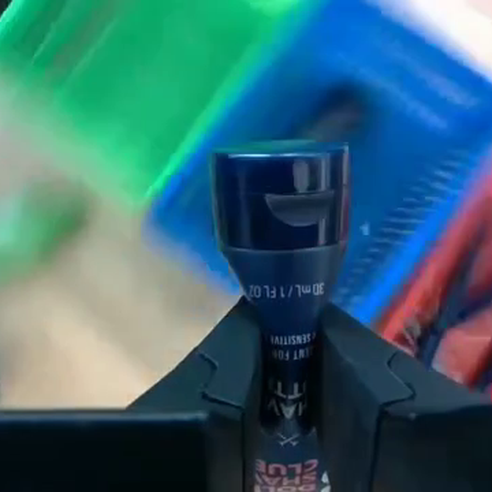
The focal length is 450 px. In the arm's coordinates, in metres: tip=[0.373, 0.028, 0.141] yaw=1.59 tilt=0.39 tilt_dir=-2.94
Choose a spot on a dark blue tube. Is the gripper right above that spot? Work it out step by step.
Dark blue tube: pixel (282, 179)
Going straight down, the gripper lands at: (292, 321)
Gap right in the image ~ -0.002 m
Gap up in the image ~ 0.029 m
Image right, in the arm's axes = (cos(yaw), sin(yaw)) = (cos(1.59), sin(1.59)) = (-0.019, 1.000)
Image up, in the arm's axes = (-sin(yaw), cos(yaw)) = (-1.000, -0.019)
Move = gap right * image right + gap up * image up = -0.002 * (-0.019, 1.000) + 0.029 * (-1.000, -0.019) = (-0.029, -0.003) m
Goal = tip + move = (0.373, 0.028) + (-0.029, -0.003) = (0.344, 0.025) m
Length of the move = sqrt((-0.029)**2 + (-0.003)**2) = 0.029 m
Lined up (within 0.02 m)? 0.029 >= 0.02, so no
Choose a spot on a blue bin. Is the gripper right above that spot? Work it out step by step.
Blue bin: pixel (439, 116)
Going straight down, the gripper lands at: (292, 321)
Gap right in the image ~ 0.081 m
Gap up in the image ~ 0.090 m
Image right, in the arm's axes = (cos(yaw), sin(yaw)) = (cos(1.59), sin(1.59)) = (-0.019, 1.000)
Image up, in the arm's axes = (-sin(yaw), cos(yaw)) = (-1.000, -0.019)
Move = gap right * image right + gap up * image up = 0.081 * (-0.019, 1.000) + 0.090 * (-1.000, -0.019) = (-0.092, 0.079) m
Goal = tip + move = (0.373, 0.028) + (-0.092, 0.079) = (0.281, 0.107) m
Length of the move = sqrt((-0.092)**2 + 0.079**2) = 0.121 m
Lined up (within 0.02 m)? 0.121 >= 0.02, so no
